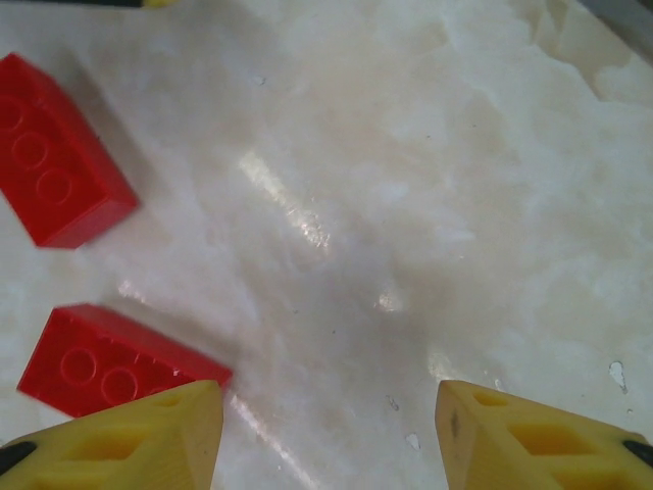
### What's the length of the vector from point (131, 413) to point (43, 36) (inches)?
6.7 in

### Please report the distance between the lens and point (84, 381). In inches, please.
5.4 in

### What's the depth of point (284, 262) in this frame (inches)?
6.2 in

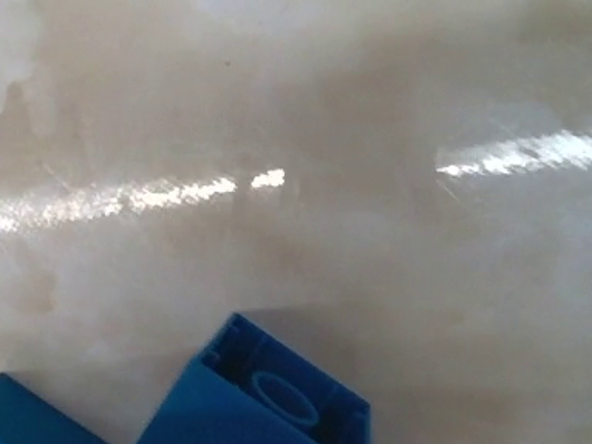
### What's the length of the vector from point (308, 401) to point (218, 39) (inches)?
2.6 in

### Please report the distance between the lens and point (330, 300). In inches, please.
4.5 in

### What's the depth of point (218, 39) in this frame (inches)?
4.4 in

